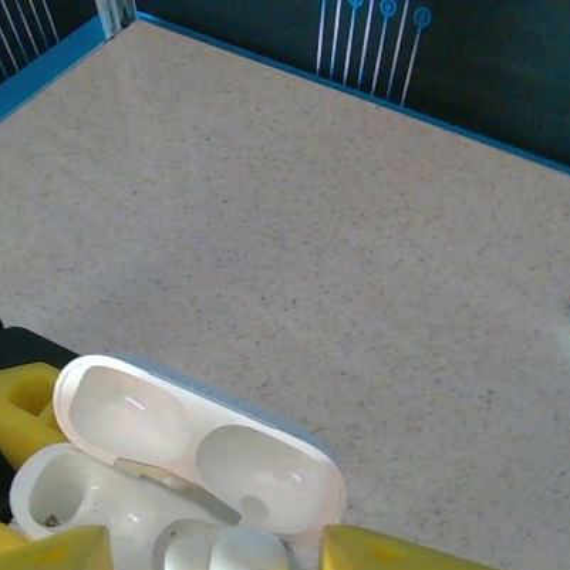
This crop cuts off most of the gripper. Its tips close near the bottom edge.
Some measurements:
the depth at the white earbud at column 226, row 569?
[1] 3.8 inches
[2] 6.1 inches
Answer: [1]
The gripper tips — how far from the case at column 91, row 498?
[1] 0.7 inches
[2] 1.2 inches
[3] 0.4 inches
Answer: [2]
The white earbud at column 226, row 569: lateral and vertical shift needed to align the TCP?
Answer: Right: 0.1 inches, down: 0.2 inches.
